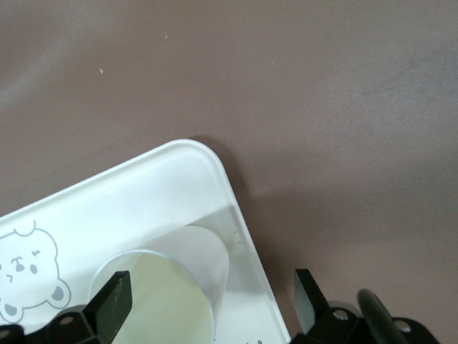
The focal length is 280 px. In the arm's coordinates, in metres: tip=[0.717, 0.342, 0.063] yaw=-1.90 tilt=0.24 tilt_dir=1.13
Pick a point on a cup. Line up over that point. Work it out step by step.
Cup: pixel (161, 301)
Spot straight below the gripper: (212, 274)
Offset right in the picture ≈ -0.041 m
Offset up in the picture ≈ -0.030 m
Picture right, in the arm's axes = (cos(yaw), sin(yaw)) = (cos(-1.90), sin(-1.90)) = (-0.323, -0.946)
Picture up, in the arm's axes = (-sin(yaw), cos(yaw)) = (0.946, -0.323)
Move = offset right * picture right + offset up * picture up = -0.041 * (-0.323, -0.946) + (-0.030) * (0.946, -0.323) = (-0.015, 0.048) m
New position = tip + move = (0.717, 0.342) + (-0.015, 0.048) = (0.702, 0.390) m
Length of the move = sqrt((-0.015)^2 + 0.048^2) = 0.050 m
Lined up before moving (within 0.02 m)? 0.050 >= 0.02, so no
